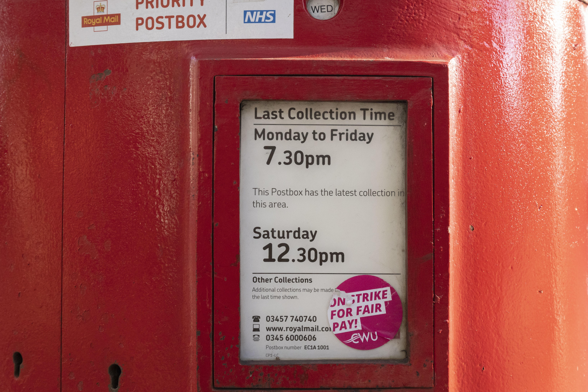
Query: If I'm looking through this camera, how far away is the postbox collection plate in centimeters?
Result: 63.1 cm
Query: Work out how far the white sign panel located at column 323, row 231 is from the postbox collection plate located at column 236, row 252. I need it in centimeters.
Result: 8.8 cm
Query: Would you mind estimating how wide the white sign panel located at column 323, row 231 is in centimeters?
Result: 16.3 cm
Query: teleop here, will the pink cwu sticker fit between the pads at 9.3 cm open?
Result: Yes
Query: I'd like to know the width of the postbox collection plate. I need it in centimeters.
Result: 20.9 cm
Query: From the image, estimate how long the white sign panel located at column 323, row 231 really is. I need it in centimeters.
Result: 25.3 cm
